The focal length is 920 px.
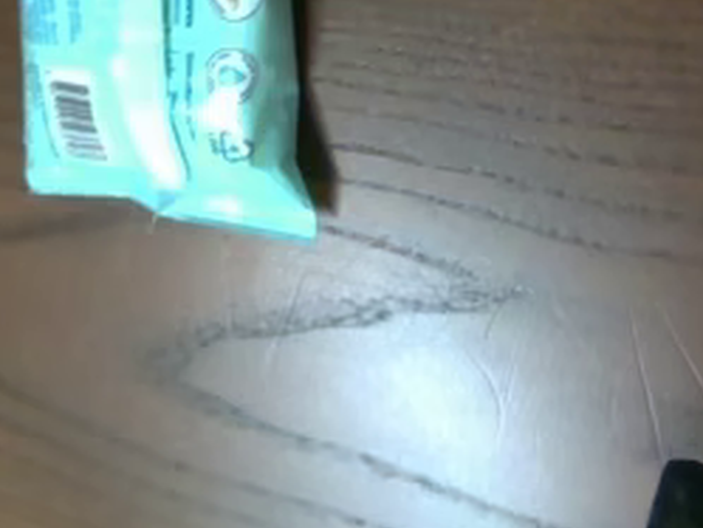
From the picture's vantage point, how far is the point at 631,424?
23.6cm

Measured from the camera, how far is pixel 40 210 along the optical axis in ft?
0.857

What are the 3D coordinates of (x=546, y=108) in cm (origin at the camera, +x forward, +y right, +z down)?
(21.4, 4.2, -3.5)

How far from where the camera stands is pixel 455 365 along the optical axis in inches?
9.56

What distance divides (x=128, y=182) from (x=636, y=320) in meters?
0.127

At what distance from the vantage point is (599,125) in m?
0.213

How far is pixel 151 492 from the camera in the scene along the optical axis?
0.287m

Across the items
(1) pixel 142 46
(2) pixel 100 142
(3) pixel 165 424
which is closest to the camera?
(1) pixel 142 46

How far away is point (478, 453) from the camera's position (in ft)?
0.821

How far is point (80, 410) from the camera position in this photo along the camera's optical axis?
284mm

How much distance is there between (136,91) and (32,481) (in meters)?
0.157

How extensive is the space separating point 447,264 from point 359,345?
0.111 ft

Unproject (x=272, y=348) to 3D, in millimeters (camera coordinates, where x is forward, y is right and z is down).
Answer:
(256, -23, 23)

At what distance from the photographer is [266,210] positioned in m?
0.226

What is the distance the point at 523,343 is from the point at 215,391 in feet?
0.287

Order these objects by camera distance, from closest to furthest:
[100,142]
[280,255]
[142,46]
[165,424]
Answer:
[142,46], [100,142], [280,255], [165,424]

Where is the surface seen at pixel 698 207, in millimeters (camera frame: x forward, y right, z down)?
(214, 73, -12)

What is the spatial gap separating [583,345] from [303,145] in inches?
3.22

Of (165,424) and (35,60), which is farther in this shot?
(165,424)

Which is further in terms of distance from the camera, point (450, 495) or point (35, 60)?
point (450, 495)

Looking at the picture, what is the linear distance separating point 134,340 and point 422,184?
0.099 metres

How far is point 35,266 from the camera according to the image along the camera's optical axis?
10.58 inches

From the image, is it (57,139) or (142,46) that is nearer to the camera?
(142,46)
